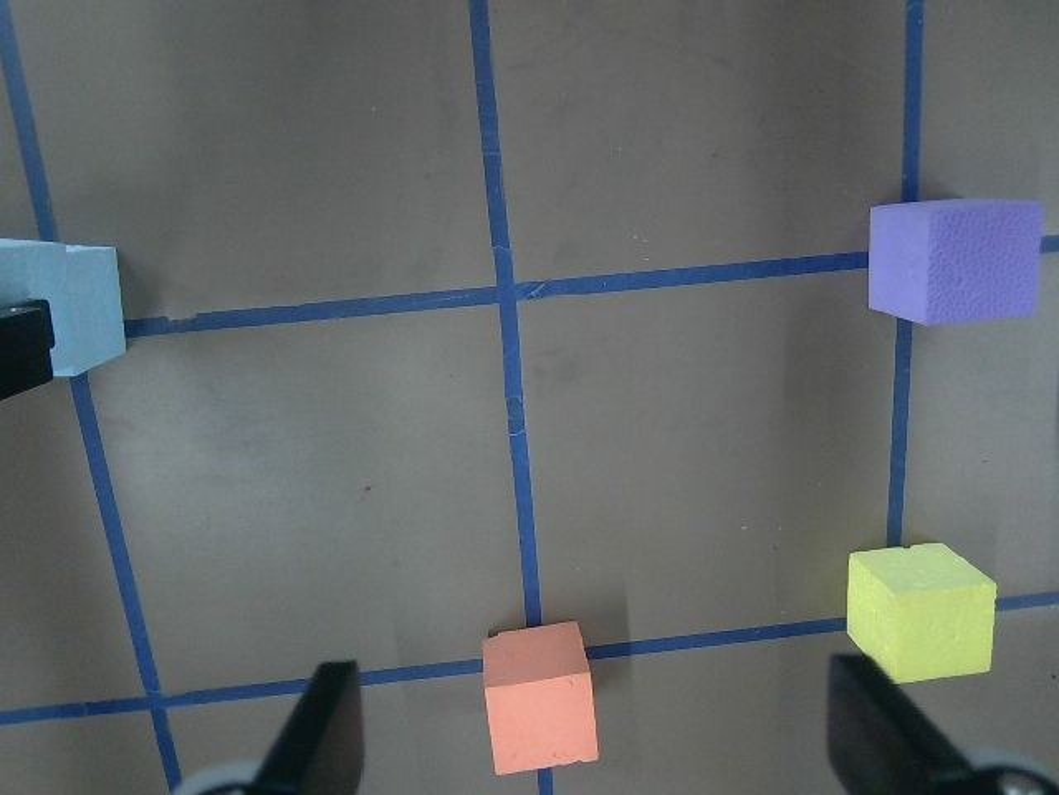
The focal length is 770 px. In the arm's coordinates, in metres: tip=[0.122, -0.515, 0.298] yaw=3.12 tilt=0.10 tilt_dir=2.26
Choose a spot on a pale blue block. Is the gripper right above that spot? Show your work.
Pale blue block: at (75, 277)
Going straight down, the gripper lands at: (519, 400)
Error right in the picture ≈ -0.219 m
Error up in the picture ≈ 0.078 m
Picture right, in the arm's axes = (cos(yaw), sin(yaw)) = (cos(3.12), sin(3.12)) = (-1.000, 0.022)
Picture up, in the arm's axes = (-sin(yaw), cos(yaw)) = (-0.022, -1.000)
Move = error right × picture right + error up × picture up = -0.219 × (-1.000, 0.022) + 0.078 × (-0.022, -1.000) = (0.217, -0.083) m
Goal = tip + move = (0.122, -0.515) + (0.217, -0.083) = (0.339, -0.598) m
Distance to move = √(0.217² + (-0.083)²) = 0.232 m
Lined up (within 0.02 m)? 0.232 ≥ 0.02, so no
